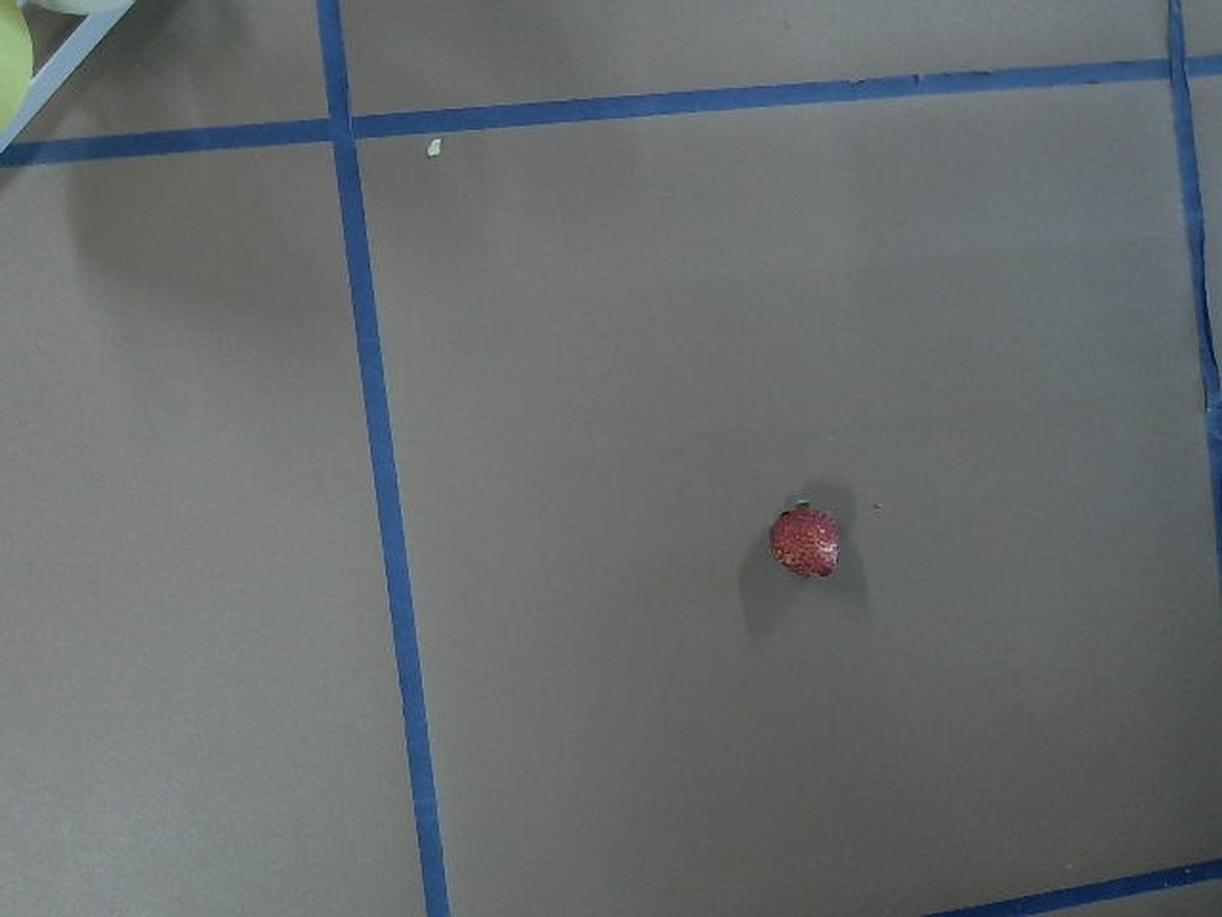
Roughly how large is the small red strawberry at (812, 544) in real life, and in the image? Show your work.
Physical span ~ 3.1 cm
Endpoints: (774, 523), (836, 557)
Apparent span = sqrt((836 - 774)**2 + (557 - 523)**2) = 71 px
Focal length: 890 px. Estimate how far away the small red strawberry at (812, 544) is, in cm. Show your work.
Distance = focal length * physical span / apparent span = 890 * 3.1 / 71 = 38.9 cm
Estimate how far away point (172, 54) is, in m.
0.379
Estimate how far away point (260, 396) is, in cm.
38.6
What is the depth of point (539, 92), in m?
0.397
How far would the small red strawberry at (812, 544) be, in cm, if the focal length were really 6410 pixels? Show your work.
Distance = focal length * physical span / apparent span = 6410 * 3.1 / 71 = 279.9 cm
